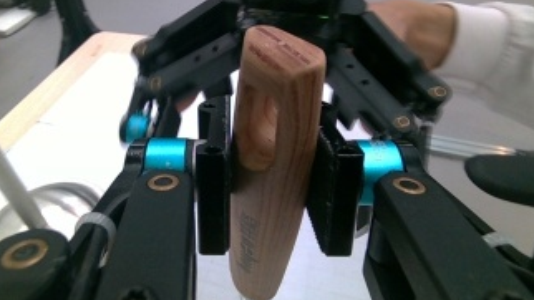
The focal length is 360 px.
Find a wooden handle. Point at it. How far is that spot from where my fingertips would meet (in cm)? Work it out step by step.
Where the fingertips would meet: at (259, 132), depth ≈ 11.4 cm
Wooden handle: at (274, 159), depth ≈ 9.0 cm
Forward = object depth − fingertip depth = 9.0 − 11.4 = -2.4 cm
Right of the fingertips ≈ 0.2 cm
Down from the fingertips ≈ 0.5 cm
Distance = √(forward² + right² + down²) = √((-2.4)² + 0.2² + 0.5²) = 2.5 cm
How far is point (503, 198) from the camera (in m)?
0.41
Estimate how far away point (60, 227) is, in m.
0.38
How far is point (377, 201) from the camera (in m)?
0.08
